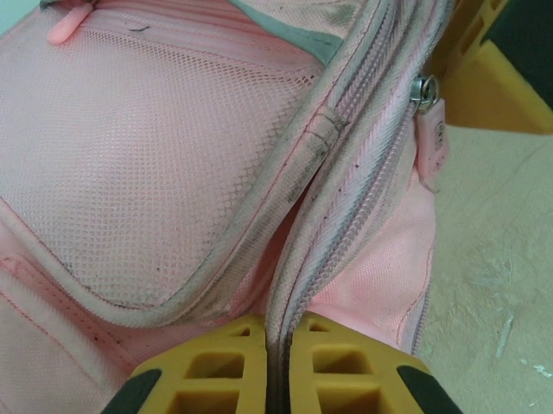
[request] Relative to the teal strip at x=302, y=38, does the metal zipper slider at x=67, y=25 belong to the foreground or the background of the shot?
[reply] the background
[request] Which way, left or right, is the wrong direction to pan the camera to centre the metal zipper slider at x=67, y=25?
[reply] right
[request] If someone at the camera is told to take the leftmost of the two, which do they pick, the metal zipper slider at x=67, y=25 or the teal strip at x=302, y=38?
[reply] the metal zipper slider
